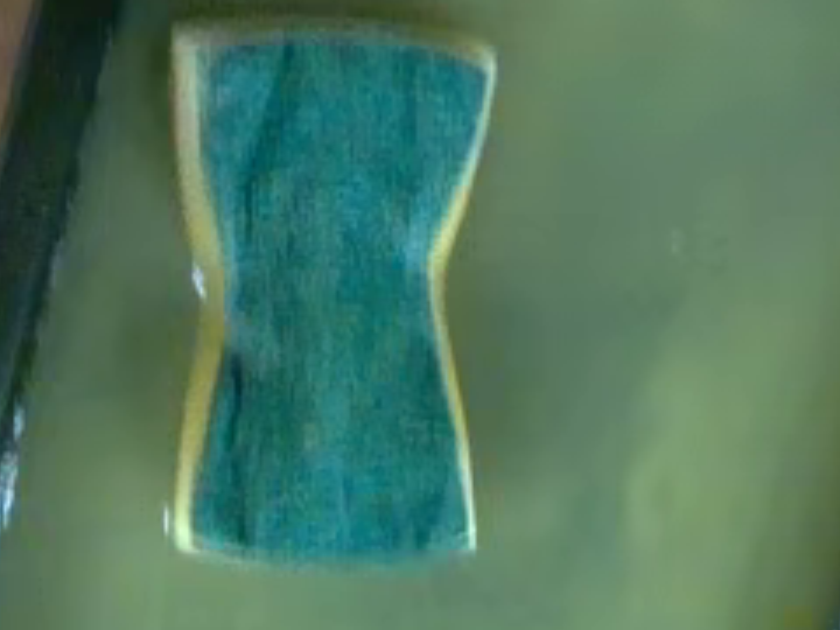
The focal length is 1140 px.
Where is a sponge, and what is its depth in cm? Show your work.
Location: (327, 110)
Opposite edges: (332, 26), (332, 565)
Size in the image = 565 - 26 = 539 px
Actual size ~ 9.1 cm
Depth = focal length * actual size / size in the image = 1140 * 9.1 / 539 = 19.2 cm
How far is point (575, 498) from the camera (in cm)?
23.0
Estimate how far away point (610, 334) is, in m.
0.23
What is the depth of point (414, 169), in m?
0.19
